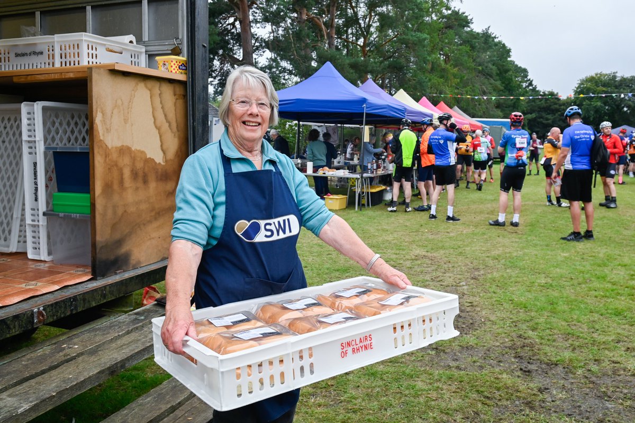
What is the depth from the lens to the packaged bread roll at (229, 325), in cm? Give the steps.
Opposite edges: (195, 330), (257, 318)
Actual size across the line of sight ~ 21.5 cm
Size in the image = sqrt((257 - 195)**2 + (330 - 318)**2) = 63 px
Focal length ~ 520 px
Depth = focal length * actual size / size in the image = 520 * 21.5 / 63 = 177.5 cm
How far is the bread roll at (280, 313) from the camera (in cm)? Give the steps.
Opposite edges: (257, 316), (300, 312)
Actual size across the line of sight ~ 15.8 cm
Size in the image = sqrt((300 - 257)**2 + (316 - 312)**2) = 43 px
Depth = focal length * actual size / size in the image = 520 * 15.8 / 43 = 191.1 cm
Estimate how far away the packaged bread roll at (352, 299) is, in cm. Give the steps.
Opposite edges: (324, 304), (384, 289)
Actual size across the line of sight ~ 25.3 cm
Size in the image = sqrt((384 - 324)**2 + (304 - 289)**2) = 62 px
Depth = focal length * actual size / size in the image = 520 * 25.3 / 62 = 212.2 cm
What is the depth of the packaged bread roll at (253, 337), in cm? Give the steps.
Opposite edges: (206, 347), (289, 330)
Actual size across the line of sight ~ 26.1 cm
Size in the image = sqrt((289 - 206)**2 + (347 - 330)**2) = 85 px
Depth = focal length * actual size / size in the image = 520 * 26.1 / 85 = 159.7 cm
